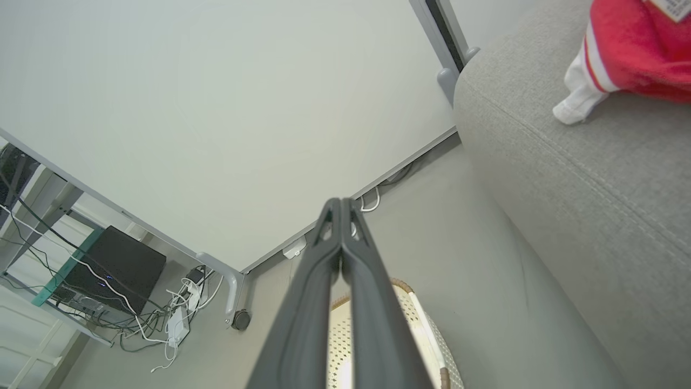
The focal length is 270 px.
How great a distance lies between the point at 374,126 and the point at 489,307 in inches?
19.92

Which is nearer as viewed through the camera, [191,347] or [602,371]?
[602,371]

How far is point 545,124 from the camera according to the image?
24.2 centimetres

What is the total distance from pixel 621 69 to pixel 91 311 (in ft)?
7.25

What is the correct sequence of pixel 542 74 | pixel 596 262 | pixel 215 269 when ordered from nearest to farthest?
pixel 596 262 < pixel 542 74 < pixel 215 269

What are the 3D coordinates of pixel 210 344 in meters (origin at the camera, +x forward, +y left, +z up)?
(0.970, 0.504, -0.573)

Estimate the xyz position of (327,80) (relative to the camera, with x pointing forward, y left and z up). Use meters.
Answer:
(0.649, 0.041, 0.276)

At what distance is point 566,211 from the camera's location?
0.712 ft

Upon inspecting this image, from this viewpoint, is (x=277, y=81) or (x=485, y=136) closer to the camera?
(x=485, y=136)

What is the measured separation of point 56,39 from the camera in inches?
20.52

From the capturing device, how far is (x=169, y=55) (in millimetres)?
575

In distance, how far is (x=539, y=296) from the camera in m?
0.45

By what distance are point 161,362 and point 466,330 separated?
1.28 meters

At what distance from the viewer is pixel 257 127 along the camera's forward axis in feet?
2.28

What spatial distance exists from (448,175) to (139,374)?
1.57 m

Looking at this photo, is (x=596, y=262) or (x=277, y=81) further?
(x=277, y=81)

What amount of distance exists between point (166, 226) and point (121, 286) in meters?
1.10

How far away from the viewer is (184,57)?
581 mm

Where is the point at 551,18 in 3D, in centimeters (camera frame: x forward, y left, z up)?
(31.0, -25.6, 21.4)

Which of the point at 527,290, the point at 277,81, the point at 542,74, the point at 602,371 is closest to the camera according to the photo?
the point at 542,74

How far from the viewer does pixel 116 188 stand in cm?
74.7

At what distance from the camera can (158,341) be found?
3.992 feet

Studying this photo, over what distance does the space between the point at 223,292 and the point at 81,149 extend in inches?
30.02
